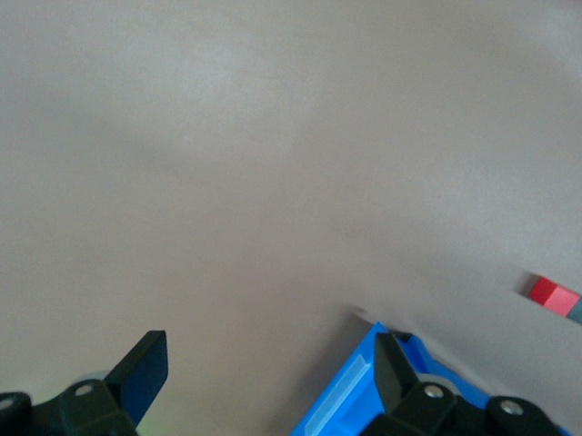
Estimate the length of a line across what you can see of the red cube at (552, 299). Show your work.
Real size ≈ 3.7 cm
Edge pixels: (548, 309), (560, 285)
Apparent size = √((560 − 548)² + (309 − 285)²) = 27 px
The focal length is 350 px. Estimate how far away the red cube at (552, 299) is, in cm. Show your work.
Depth = focal length × real size ÷ apparent size = 350 × 3.7 ÷ 27 = 48.0 cm
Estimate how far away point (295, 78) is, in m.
0.470
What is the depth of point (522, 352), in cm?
50.7
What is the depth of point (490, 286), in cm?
49.5
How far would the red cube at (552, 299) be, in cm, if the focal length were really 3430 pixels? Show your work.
Depth = focal length × real size ÷ apparent size = 3430 × 3.7 ÷ 27 = 470.0 cm
